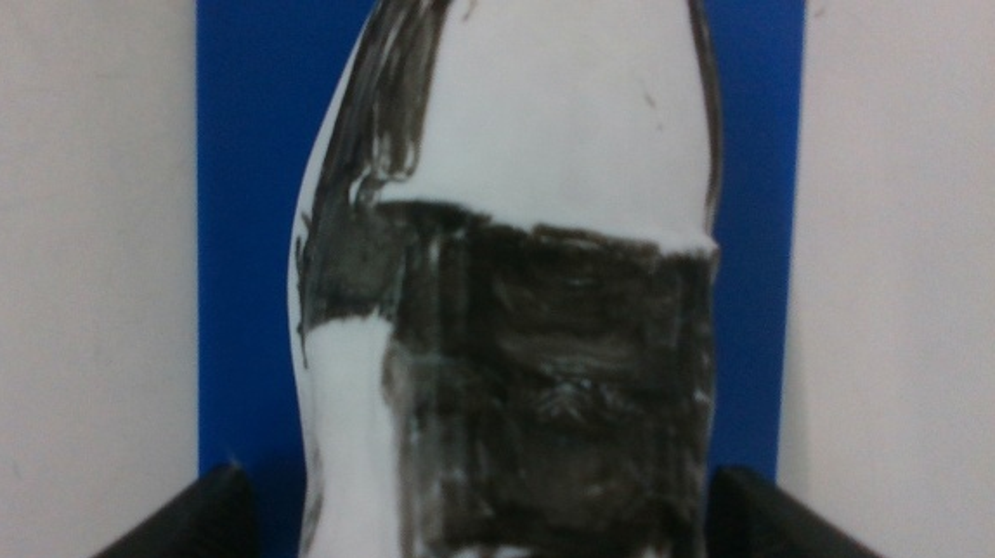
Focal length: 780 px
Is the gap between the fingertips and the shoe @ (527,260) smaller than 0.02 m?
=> nope
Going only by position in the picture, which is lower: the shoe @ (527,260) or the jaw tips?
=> the jaw tips
